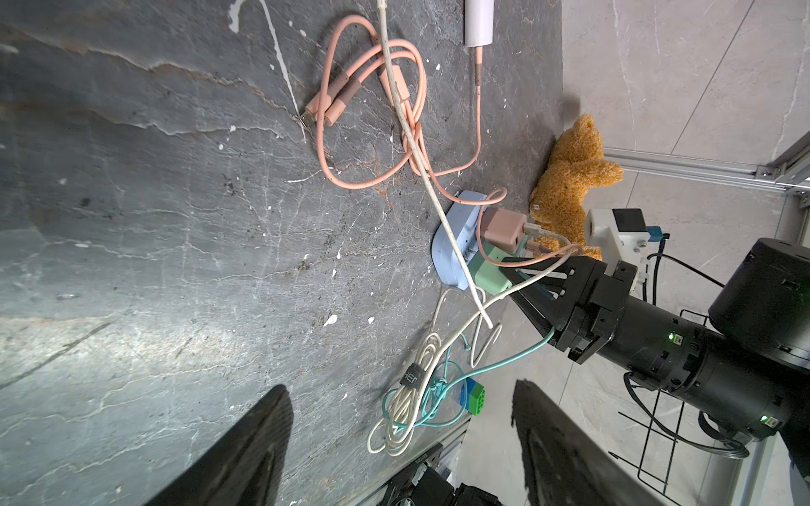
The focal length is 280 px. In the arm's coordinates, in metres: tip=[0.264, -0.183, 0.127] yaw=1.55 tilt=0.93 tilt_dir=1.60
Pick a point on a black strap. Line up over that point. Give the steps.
Black strap: pixel (411, 375)
Spot straight below the gripper: (240, 285)
Error right in the picture ~ 0.147 m
Error up in the picture ~ -0.189 m
Picture right, in the arm's axes = (cos(yaw), sin(yaw)) = (cos(1.55), sin(1.55)) = (0.021, 1.000)
Picture up, in the arm's axes = (-sin(yaw), cos(yaw)) = (-1.000, 0.021)
Move = error right * picture right + error up * picture up = 0.147 * (0.021, 1.000) + (-0.189) * (-1.000, 0.021) = (0.192, 0.143) m
Target = tip + move = (0.264, -0.183) + (0.192, 0.143) = (0.456, -0.040) m
Length of the move = sqrt(0.192**2 + 0.143**2) = 0.239 m
Lined up before moving (within 0.02 m)? 0.239 >= 0.02, so no
